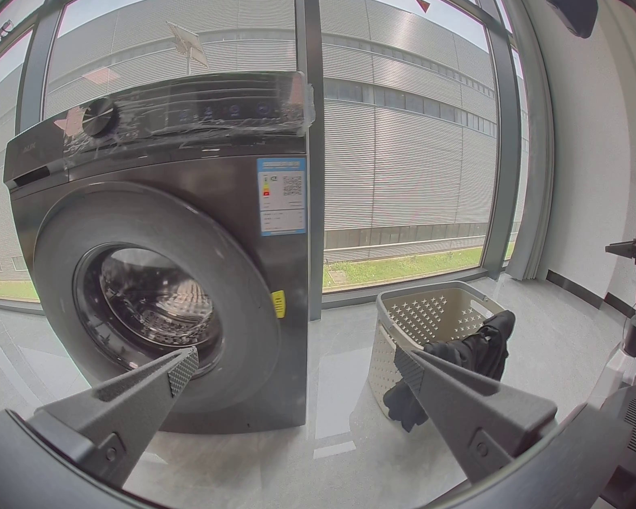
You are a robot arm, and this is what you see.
Prompt: In terms of depth, which comes first from the camera: the point at (265, 385) or the point at (244, 63)?
Response: The point at (265, 385).

Prompt: What's the camera depth reading for the point at (230, 296)? Roughly is fine.
Response: 28 centimeters.

Prompt: How much farther into the scene does the point at (375, 288) lie than the point at (381, 74)? Roughly is fine.
Response: 46 centimeters.

Prompt: how far the point at (304, 277) from the point at (375, 288)
Roughly is fine.
Response: 101 centimeters.

Prompt: distance from the point at (392, 329) to the point at (244, 63)? Roughly is fine.
Response: 112 centimeters.

Prompt: I need the actual distance from the point at (381, 74) to the point at (230, 296), not the on-screen one. Roughly is fine.
Response: 116 centimeters.

Prompt: Camera-to-point at (304, 277) range? Roughly is fine.
Response: 34 centimeters.

Prompt: Depth estimate for the point at (392, 329), please. Roughly is fine.
Response: 50 centimeters.

